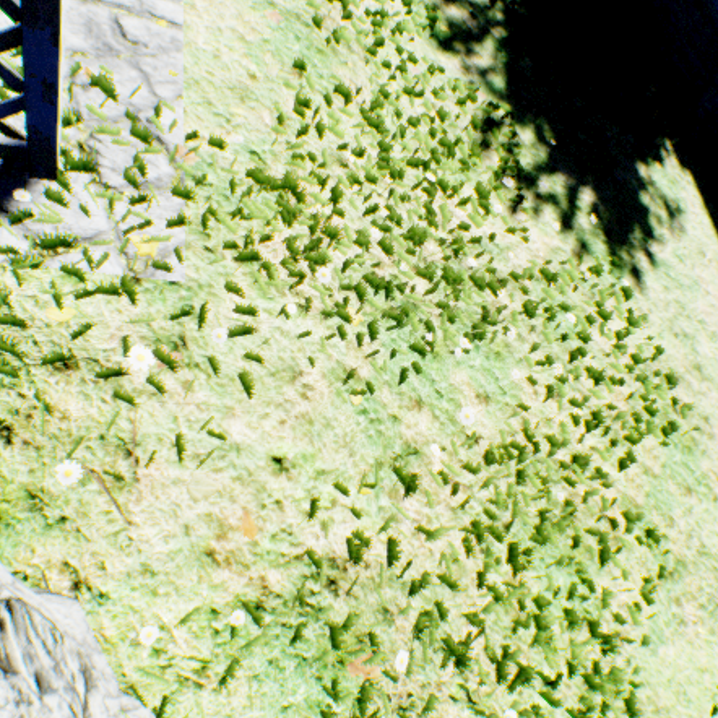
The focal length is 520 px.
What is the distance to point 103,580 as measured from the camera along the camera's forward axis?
1.83 meters

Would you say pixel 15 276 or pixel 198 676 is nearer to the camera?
pixel 198 676

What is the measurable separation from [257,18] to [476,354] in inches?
95.7

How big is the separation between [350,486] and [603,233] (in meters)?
3.16

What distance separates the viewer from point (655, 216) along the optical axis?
4688 millimetres

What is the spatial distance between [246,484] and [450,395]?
46.7 inches

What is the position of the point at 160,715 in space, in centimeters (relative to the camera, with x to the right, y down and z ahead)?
(-62, 112, 177)

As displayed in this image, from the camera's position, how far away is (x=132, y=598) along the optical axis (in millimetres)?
1855

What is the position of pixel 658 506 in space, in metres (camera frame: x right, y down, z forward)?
(1.92, 0.93, 3.29)

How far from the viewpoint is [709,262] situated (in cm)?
490

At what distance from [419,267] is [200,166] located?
1258 millimetres

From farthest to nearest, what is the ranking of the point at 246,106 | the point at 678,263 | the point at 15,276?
1. the point at 678,263
2. the point at 246,106
3. the point at 15,276

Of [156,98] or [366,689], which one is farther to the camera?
[156,98]

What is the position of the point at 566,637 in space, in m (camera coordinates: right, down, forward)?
(1.03, 1.37, 2.63)

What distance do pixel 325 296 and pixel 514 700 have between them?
203 cm

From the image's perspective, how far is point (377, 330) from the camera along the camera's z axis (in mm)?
2711

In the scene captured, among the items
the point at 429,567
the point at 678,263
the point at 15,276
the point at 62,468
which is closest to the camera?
the point at 62,468

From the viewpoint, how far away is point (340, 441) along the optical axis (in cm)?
240

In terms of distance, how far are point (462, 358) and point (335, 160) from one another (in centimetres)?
137

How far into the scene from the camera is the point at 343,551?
224 cm

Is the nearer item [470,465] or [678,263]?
[470,465]

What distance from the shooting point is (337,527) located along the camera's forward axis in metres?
2.26

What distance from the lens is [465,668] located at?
2252 mm
